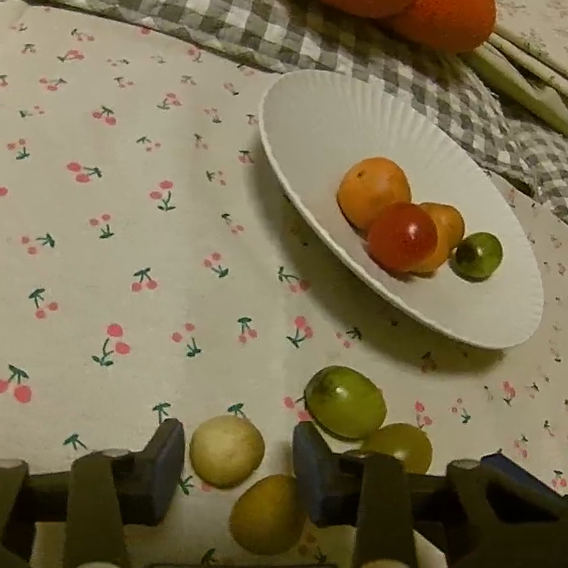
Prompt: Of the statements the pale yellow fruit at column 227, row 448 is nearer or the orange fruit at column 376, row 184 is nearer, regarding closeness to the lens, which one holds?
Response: The pale yellow fruit is nearer

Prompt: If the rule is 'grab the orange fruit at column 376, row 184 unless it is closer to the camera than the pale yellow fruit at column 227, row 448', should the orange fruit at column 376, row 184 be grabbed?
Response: Yes

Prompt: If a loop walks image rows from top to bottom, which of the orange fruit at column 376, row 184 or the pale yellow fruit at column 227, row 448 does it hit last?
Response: The pale yellow fruit

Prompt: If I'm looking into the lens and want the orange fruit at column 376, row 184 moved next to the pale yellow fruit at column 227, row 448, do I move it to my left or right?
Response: Right

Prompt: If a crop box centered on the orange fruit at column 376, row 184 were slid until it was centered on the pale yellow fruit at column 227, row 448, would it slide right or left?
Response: Left

